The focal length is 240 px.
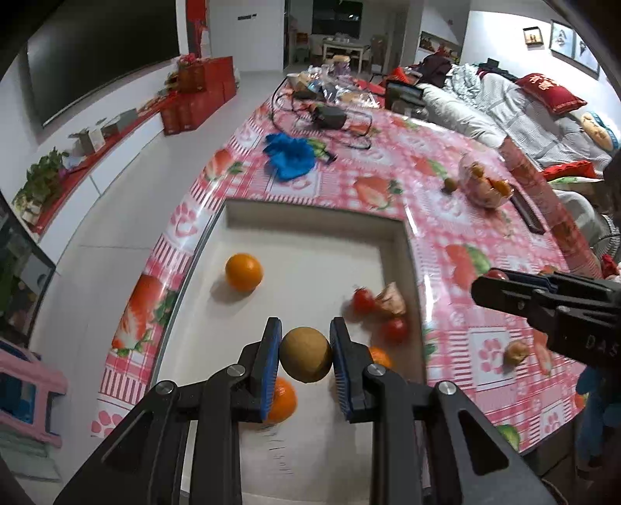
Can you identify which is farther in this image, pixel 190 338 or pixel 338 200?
pixel 338 200

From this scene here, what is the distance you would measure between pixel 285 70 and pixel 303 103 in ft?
13.659

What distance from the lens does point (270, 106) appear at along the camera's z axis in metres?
0.498

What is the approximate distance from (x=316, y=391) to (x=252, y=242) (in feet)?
0.551

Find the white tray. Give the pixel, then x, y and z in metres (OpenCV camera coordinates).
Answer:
(311, 218), at (0.007, -0.053, 0.262)

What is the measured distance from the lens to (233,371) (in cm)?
7.4

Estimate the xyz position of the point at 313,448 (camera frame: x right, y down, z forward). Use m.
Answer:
(0.006, 0.142, 0.145)

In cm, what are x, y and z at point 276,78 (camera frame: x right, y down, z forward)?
(-45.4, -295.9, 291.8)

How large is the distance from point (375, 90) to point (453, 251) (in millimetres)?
1539

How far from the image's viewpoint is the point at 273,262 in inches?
9.73

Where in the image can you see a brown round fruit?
[306, 359]

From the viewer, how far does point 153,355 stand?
17.8cm

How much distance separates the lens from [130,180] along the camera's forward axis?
121.8cm

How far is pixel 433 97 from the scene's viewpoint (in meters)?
1.559

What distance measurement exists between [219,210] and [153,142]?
202.6 cm

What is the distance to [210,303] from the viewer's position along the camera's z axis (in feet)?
0.707

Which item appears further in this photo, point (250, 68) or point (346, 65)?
point (250, 68)

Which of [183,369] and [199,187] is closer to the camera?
[183,369]

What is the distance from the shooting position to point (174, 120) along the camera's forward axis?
5.116ft
